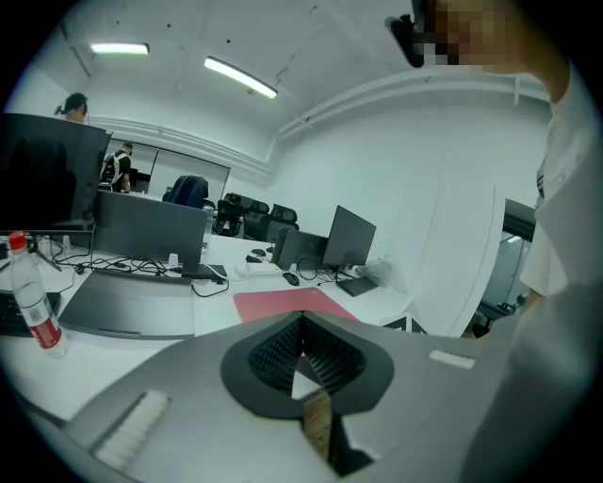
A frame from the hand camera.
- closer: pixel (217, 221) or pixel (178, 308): pixel (178, 308)
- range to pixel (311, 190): 2.28 m
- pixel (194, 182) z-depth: 1.08 m
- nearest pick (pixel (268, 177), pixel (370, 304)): pixel (370, 304)
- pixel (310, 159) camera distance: 2.43 m
